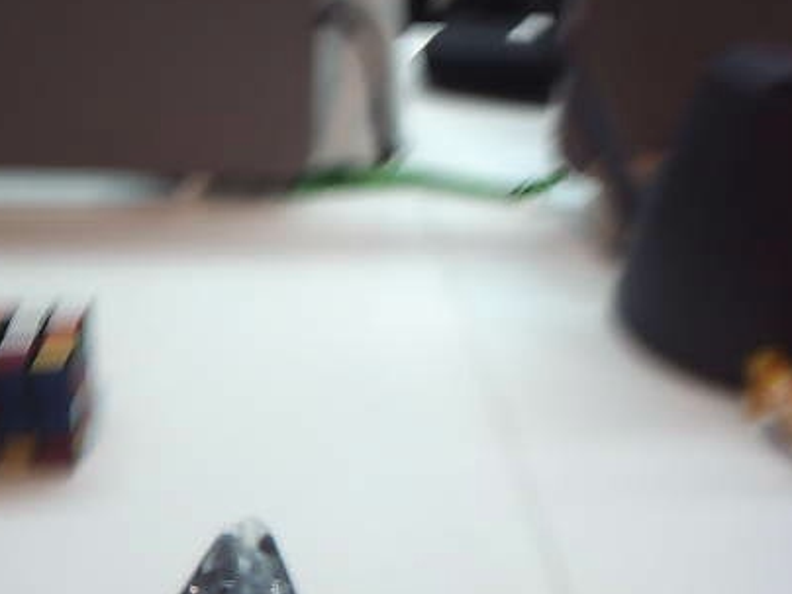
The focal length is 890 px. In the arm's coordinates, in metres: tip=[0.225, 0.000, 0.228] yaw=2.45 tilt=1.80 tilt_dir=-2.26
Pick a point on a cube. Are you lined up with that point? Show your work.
Cube: at (20, 387)
Going straight down, the gripper lands: below the picture
Gap right in the picture ≈ -0.141 m
Gap up in the picture ≈ 0.286 m
Picture right, in the arm's axes = (cos(yaw), sin(yaw)) = (cos(2.45), sin(2.45)) = (-0.770, 0.638)
Picture up, in the arm's axes = (-sin(yaw), cos(yaw)) = (-0.638, -0.770)
Move = gap right × picture right + gap up × picture up = -0.141 × (-0.770, 0.638) + 0.286 × (-0.638, -0.770) = (-0.074, -0.310) m
Target = tip + move = (0.225, 0.000) + (-0.074, -0.310) = (0.151, -0.310) m
Distance to move = √((-0.074)² + (-0.310)²) = 0.319 m
Lined up (within 0.02 m)? 0.319 ≥ 0.02, so no
